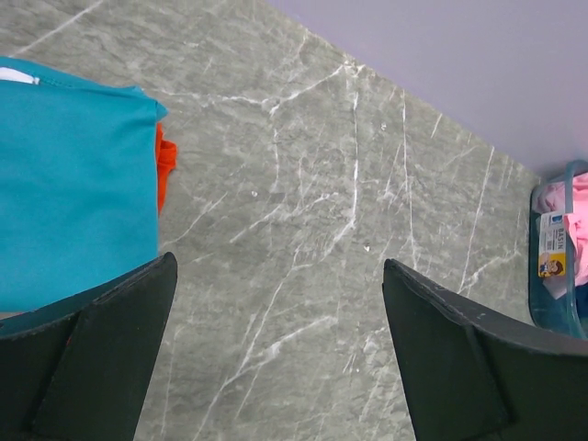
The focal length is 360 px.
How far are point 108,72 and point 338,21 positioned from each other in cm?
31.5

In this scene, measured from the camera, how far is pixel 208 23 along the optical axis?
17.40 inches

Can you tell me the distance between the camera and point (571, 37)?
460 mm

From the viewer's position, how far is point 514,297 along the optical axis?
640 millimetres

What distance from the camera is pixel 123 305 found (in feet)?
0.342

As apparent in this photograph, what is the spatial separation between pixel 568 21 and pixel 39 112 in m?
0.581

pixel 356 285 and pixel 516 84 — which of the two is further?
pixel 516 84

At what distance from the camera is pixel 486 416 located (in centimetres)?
7.1

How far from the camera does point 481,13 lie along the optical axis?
1.488 ft

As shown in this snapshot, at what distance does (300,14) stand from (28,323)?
0.535m

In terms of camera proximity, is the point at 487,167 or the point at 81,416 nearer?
the point at 81,416

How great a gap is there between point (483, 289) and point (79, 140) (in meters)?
0.612

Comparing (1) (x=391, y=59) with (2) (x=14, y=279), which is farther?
(1) (x=391, y=59)

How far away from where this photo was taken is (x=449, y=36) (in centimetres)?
49.4

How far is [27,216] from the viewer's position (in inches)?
9.56

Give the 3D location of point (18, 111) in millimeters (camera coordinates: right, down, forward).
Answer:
(-193, -78, 251)

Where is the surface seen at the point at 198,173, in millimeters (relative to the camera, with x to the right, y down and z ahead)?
(-105, -55, 402)
